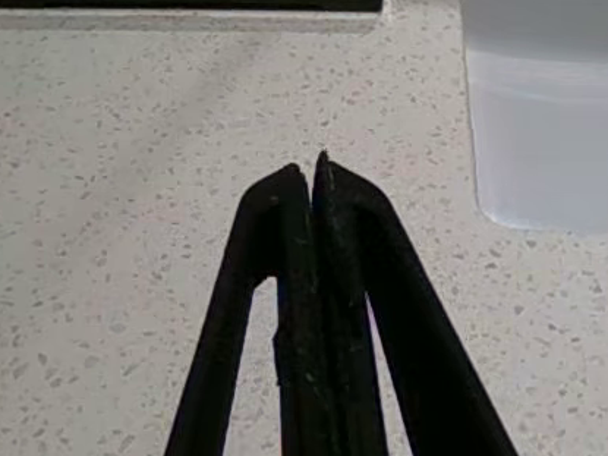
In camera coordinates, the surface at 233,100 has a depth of 467 mm.
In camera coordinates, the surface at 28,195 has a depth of 422 mm.
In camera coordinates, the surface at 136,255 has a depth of 398 mm.
